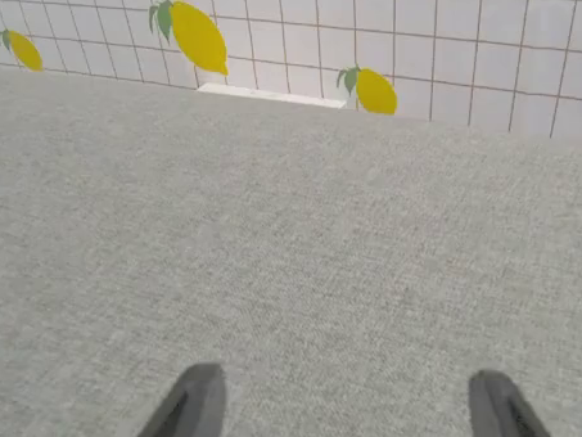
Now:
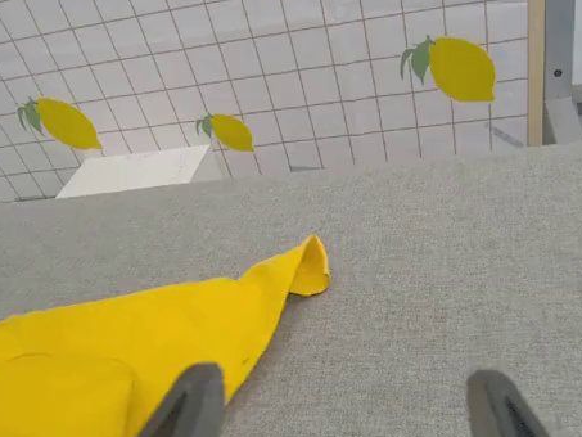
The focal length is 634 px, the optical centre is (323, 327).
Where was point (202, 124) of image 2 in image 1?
[345, 76]
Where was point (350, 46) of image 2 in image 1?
[548, 28]
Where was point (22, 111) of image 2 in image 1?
[155, 10]
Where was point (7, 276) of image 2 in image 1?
[65, 156]
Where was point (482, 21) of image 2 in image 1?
out of view
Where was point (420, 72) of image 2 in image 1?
out of view
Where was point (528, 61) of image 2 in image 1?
out of view
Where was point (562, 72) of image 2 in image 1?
out of view
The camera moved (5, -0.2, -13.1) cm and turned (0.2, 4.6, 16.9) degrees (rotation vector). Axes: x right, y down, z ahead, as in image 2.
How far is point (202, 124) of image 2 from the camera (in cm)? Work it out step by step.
In image 1: (345, 76)
Lens distortion: small
With the camera's turn undone = (345, 76) rotated by (-0.2, -4.6, -16.9) degrees = (221, 89)
Shift in y = 89 - 124 = -35 px
Pixels from centre = 89 - 327 = -238 px
Depth = (focal length * move down - pixels from centre * move ahead) / shift = (634 * (-0.2) - (-238) * (-13.1)) / (-35) = (-126.8 - 3117.8) / (-35) = -3244.6 / (-35) = 92.7 cm
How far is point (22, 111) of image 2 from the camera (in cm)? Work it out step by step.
In image 1: (155, 10)
Lens distortion: small
With the camera's turn undone = (155, 10) rotated by (-0.2, -4.6, -16.9) degrees = (12, 75)
Shift in y = 75 - 111 = -36 px
Pixels from centre = 75 - 327 = -252 px
Depth = (focal length * move down - pixels from centre * move ahead) / shift = (634 * (-0.2) - (-252) * (-13.1)) / (-36) = (-126.8 - 3301.2) / (-36) = -3428 / (-36) = 95.2 cm
